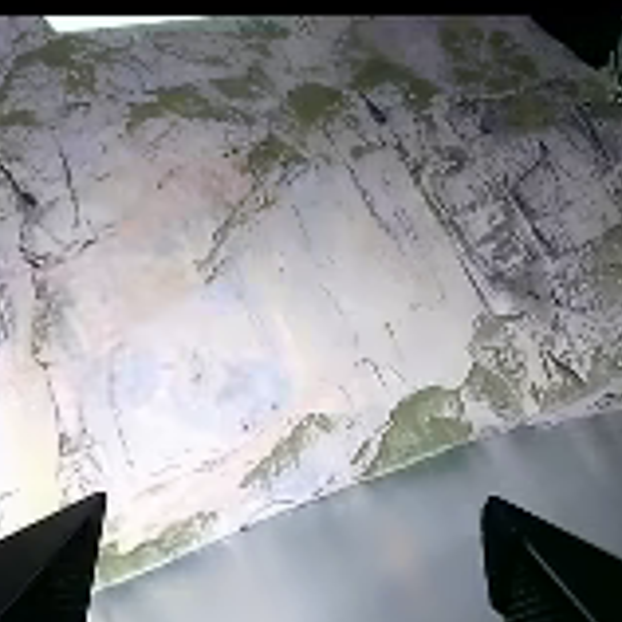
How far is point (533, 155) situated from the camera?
628mm

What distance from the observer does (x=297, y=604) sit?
49.3cm

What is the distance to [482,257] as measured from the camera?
59.2 centimetres

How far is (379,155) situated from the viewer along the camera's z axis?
0.602m

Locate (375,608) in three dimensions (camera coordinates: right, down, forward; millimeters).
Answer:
(35, 161, 505)

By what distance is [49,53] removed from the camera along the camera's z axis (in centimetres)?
56.6

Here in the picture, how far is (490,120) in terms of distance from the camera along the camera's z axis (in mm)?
647

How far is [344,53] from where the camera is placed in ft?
2.115

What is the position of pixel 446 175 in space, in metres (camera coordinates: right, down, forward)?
(0.087, -0.087, 0.613)

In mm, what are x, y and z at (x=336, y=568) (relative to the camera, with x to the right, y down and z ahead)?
(14, 142, 513)

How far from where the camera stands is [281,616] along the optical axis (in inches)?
19.20

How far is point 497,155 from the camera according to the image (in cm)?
63.3
